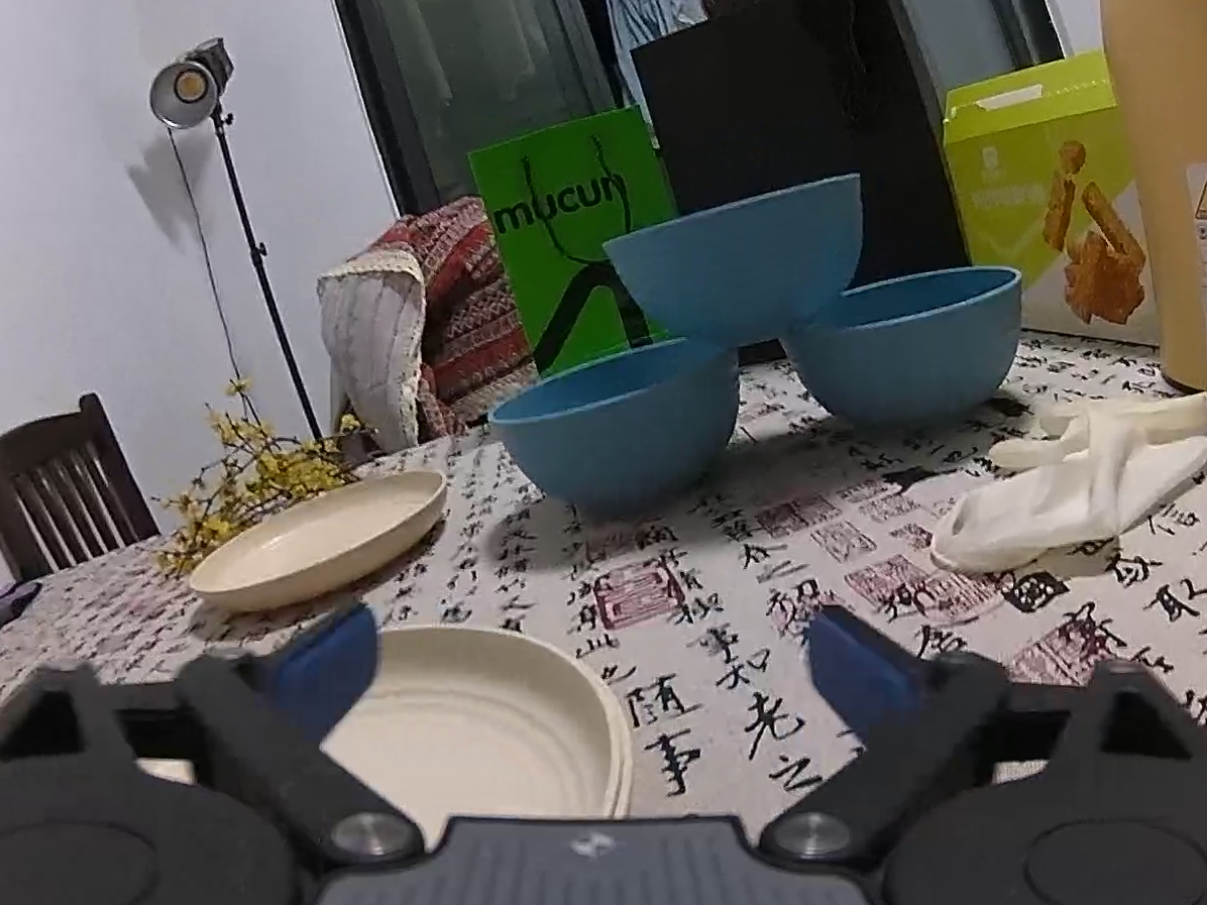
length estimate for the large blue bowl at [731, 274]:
12.7 cm
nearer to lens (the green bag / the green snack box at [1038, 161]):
the green snack box
